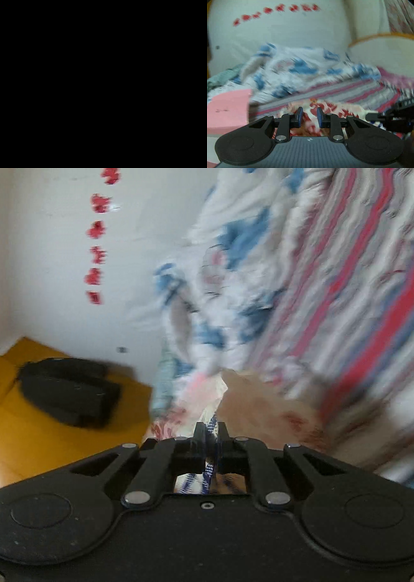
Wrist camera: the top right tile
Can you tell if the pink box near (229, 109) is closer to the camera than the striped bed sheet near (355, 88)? Yes.
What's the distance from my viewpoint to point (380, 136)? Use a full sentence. Seen from the camera, point (380, 136) lies at a depth of 4.9 cm.
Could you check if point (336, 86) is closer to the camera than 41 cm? No.
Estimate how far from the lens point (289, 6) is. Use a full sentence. The distance from the camera to point (289, 6) comes out to 107.3 cm.
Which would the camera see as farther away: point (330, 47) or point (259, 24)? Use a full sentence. When point (330, 47) and point (259, 24) are compared by camera distance, the farther is point (330, 47).
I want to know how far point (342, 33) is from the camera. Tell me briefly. The camera sees point (342, 33) at a depth of 140.0 cm.
